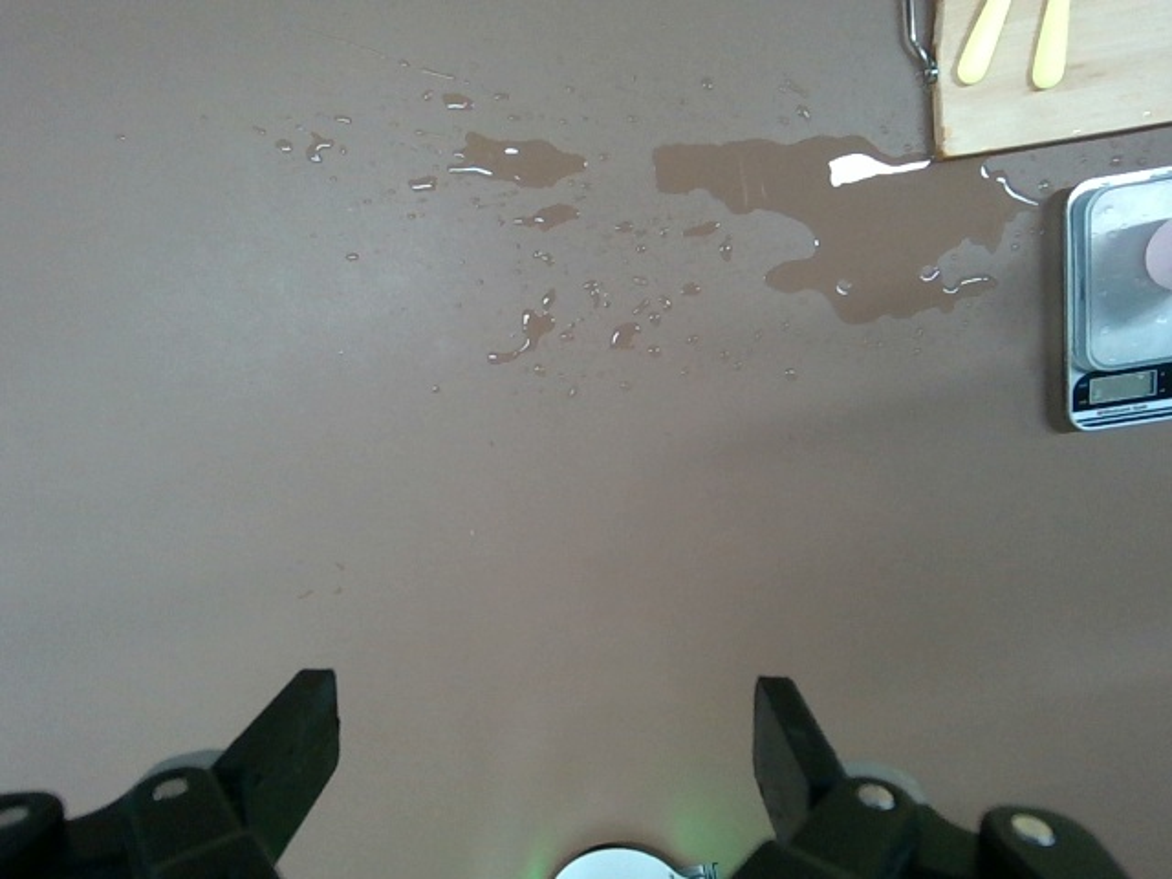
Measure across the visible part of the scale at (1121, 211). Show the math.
Physical span ≈ 20.1 cm
Opposite edges: (1118, 174), (1118, 425)
Apparent span = 425 − 174 = 251 px
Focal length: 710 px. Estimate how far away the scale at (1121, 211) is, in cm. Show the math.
Distance from the camera = focal length × physical span ÷ apparent span = 710 × 20.1 ÷ 251 = 56.9 cm
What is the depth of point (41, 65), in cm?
55.9
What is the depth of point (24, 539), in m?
0.645
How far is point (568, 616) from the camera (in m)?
0.659
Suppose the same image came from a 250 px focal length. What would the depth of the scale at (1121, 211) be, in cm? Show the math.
Distance from the camera = focal length × physical span ÷ apparent span = 250 × 20.1 ÷ 251 = 20.0 cm
